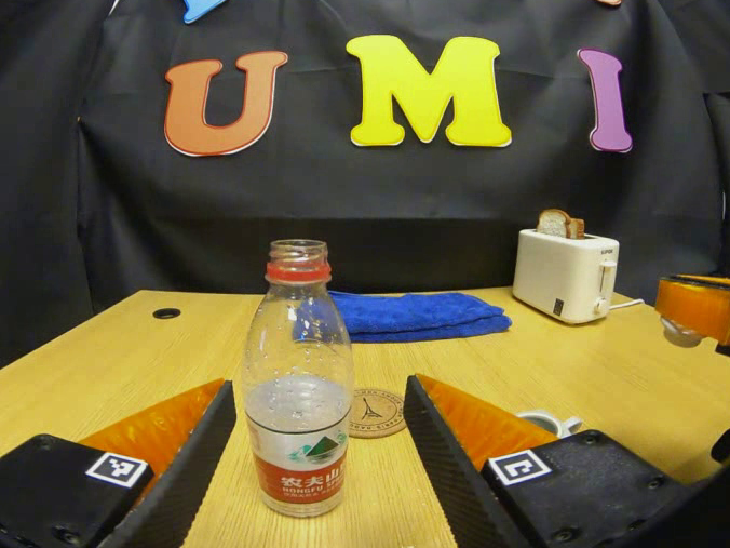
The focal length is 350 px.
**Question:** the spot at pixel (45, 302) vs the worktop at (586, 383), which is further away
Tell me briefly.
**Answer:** It would be the spot at pixel (45, 302).

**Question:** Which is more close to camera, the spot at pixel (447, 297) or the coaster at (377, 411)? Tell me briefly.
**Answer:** It's the coaster at (377, 411).

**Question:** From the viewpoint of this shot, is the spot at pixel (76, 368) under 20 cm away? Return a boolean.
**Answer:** False

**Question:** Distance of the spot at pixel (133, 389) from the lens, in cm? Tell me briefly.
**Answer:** It's about 30.9 cm away.

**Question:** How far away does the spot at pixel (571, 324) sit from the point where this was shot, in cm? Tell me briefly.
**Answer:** Maybe 51.5 cm.

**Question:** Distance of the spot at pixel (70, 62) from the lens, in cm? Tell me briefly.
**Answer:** It's roughly 47.1 cm from the lens.

